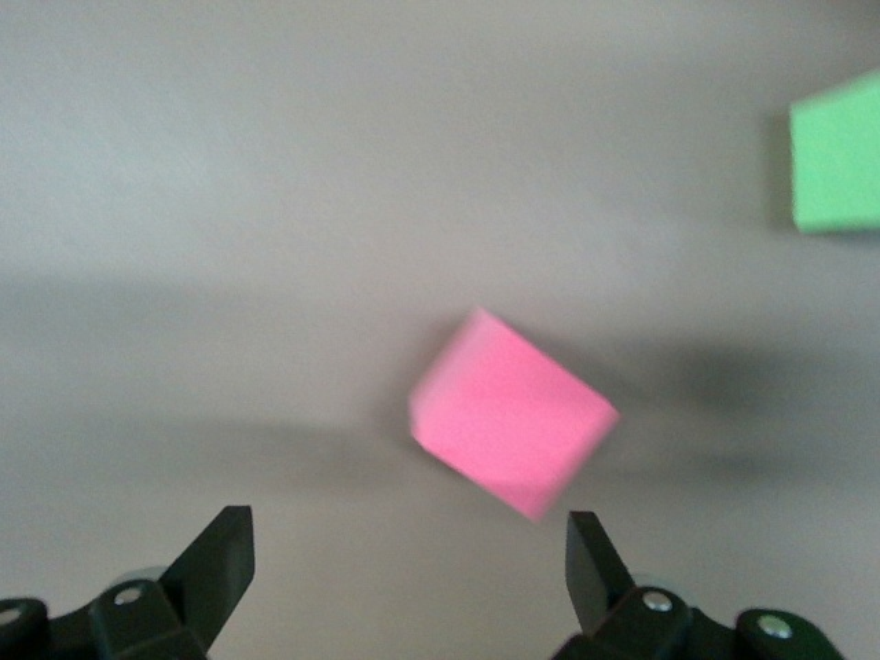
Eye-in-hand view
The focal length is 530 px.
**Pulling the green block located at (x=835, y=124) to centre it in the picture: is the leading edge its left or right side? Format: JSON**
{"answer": "left"}

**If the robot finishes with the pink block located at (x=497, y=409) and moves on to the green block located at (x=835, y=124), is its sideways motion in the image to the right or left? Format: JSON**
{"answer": "right"}

